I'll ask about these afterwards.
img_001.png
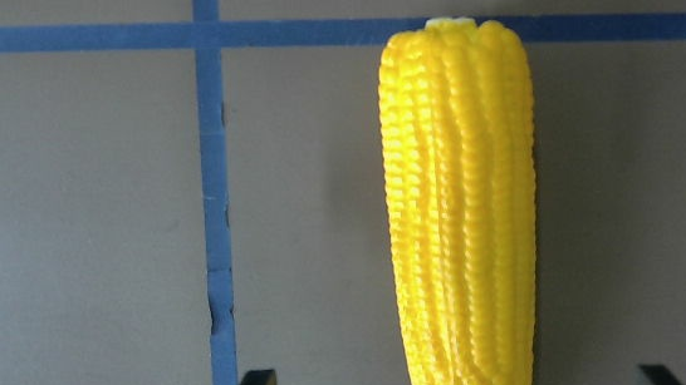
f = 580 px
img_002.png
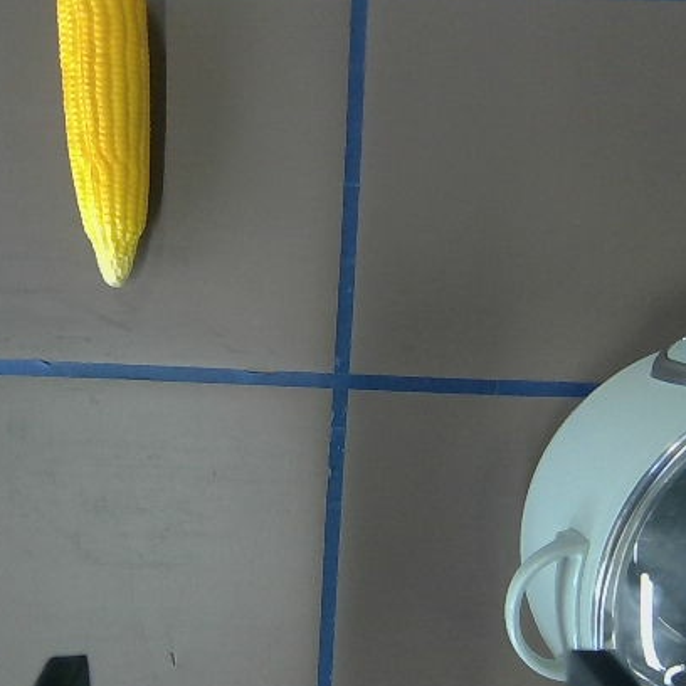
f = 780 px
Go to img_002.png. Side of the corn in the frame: left.
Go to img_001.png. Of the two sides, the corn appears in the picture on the right.
